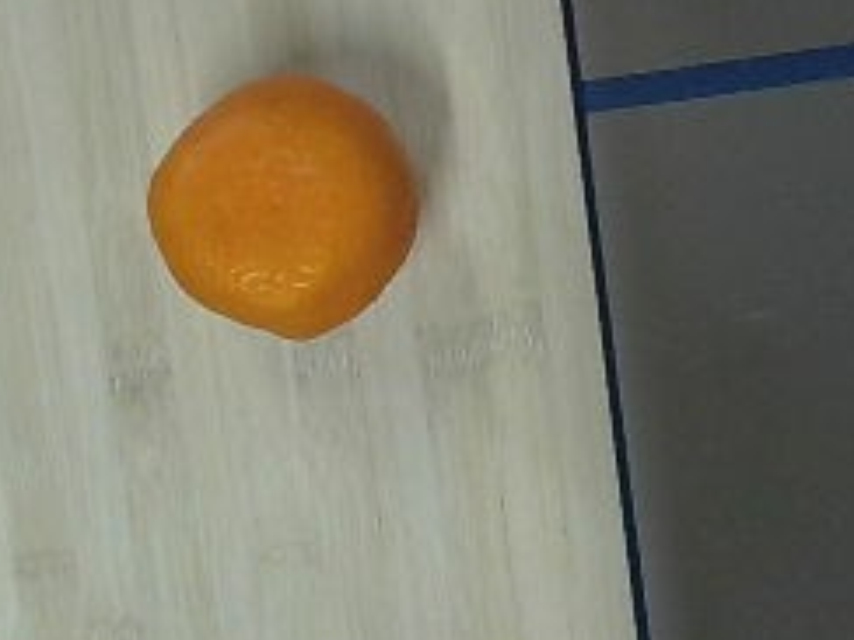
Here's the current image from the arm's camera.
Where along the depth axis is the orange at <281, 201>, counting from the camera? About 0.430 m
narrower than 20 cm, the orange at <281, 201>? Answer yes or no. Yes
